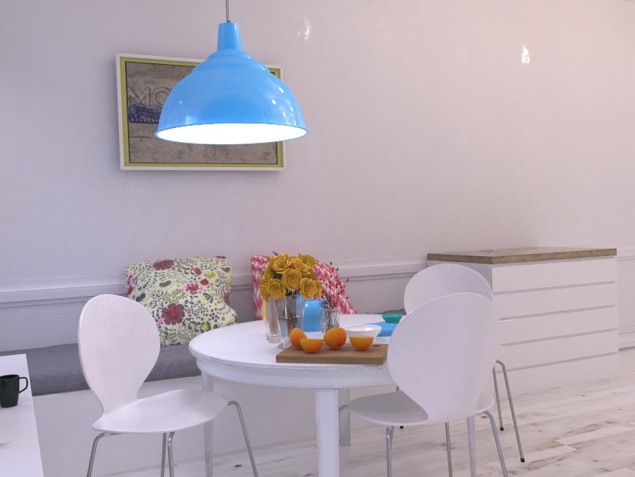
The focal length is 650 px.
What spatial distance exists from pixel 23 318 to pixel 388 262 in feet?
7.29

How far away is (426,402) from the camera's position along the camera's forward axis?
2.02m

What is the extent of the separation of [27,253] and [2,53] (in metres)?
1.03

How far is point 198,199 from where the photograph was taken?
3.78m

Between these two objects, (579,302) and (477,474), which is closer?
(477,474)

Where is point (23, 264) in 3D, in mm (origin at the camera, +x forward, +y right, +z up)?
(3389, -1530, -136)

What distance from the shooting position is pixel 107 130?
11.7ft

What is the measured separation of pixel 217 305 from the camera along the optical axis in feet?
11.0

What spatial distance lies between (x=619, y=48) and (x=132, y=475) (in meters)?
4.77

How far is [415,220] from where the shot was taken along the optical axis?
4.43m

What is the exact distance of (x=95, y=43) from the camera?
3535 mm

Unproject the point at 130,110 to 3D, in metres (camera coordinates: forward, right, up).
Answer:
(3.55, -1.02, 0.69)

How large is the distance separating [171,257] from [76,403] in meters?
1.11

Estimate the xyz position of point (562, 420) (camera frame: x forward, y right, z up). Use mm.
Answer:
(3399, 1279, -951)

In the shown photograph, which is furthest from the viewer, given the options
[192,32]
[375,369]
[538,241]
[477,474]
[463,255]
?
[538,241]

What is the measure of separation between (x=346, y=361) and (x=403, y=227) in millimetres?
2447

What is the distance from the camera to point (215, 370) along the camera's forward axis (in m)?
2.25

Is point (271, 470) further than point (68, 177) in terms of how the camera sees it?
No

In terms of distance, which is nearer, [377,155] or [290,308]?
[290,308]

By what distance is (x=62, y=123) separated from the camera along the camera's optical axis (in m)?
3.47

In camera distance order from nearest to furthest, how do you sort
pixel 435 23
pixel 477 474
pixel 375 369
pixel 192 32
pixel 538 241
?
pixel 375 369
pixel 477 474
pixel 192 32
pixel 435 23
pixel 538 241

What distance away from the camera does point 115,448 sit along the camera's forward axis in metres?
2.87

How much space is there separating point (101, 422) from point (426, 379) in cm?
107
